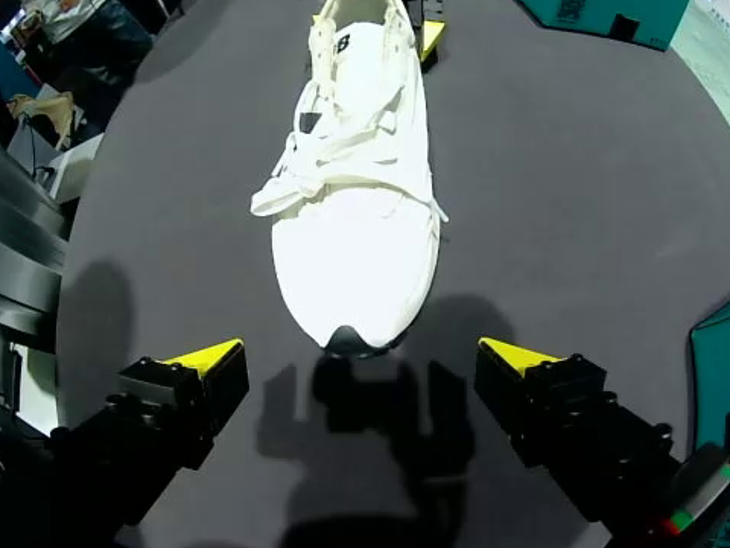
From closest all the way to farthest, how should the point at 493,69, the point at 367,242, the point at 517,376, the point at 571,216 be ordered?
the point at 517,376
the point at 367,242
the point at 571,216
the point at 493,69

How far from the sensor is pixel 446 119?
9.83 inches

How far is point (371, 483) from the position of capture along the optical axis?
178mm

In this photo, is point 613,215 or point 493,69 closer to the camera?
point 613,215

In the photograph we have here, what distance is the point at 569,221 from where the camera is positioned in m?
0.212

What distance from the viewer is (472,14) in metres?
0.298

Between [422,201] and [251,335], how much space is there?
0.475 feet

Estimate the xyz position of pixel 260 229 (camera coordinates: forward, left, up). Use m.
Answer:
(0.237, 0.080, 0.033)

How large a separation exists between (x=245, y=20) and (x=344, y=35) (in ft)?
0.997

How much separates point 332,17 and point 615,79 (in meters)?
0.344

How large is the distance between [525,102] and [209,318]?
335mm

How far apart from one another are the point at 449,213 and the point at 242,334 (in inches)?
6.73

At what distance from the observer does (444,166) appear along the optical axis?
0.236 metres

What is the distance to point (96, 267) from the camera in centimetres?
24.4

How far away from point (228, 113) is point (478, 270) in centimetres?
27.9

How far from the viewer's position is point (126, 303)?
23.0 cm

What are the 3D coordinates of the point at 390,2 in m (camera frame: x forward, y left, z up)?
(0.169, -0.019, 0.191)

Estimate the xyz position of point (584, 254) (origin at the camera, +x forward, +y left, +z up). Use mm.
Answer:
(204, -167, 9)

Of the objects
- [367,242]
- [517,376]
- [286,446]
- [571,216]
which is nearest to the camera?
[517,376]

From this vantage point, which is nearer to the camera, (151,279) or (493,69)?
(151,279)

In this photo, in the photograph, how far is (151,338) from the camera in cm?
21.9

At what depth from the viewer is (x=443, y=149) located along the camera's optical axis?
0.241 metres
